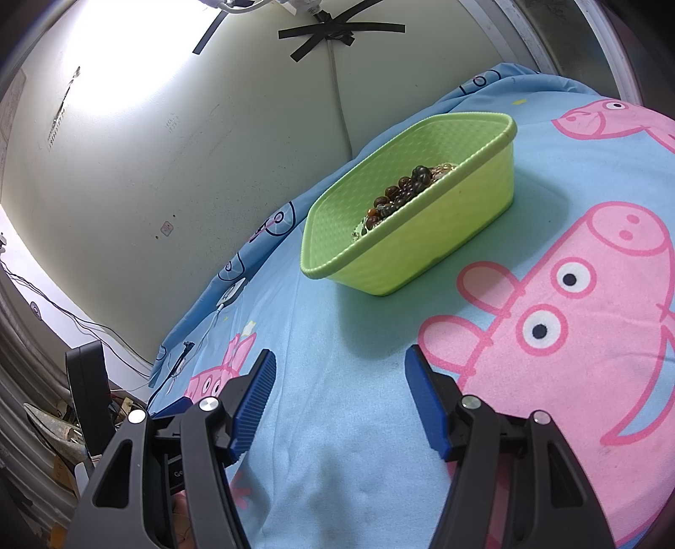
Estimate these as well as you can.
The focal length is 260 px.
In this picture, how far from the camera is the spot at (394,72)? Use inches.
12.2 inches.
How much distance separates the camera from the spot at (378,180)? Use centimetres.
26.5 centimetres.
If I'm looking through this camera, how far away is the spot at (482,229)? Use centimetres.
14.9 centimetres.
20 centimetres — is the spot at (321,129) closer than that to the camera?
No.
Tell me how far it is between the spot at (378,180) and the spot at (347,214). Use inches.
2.0 inches.
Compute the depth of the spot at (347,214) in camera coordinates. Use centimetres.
28.1 centimetres.
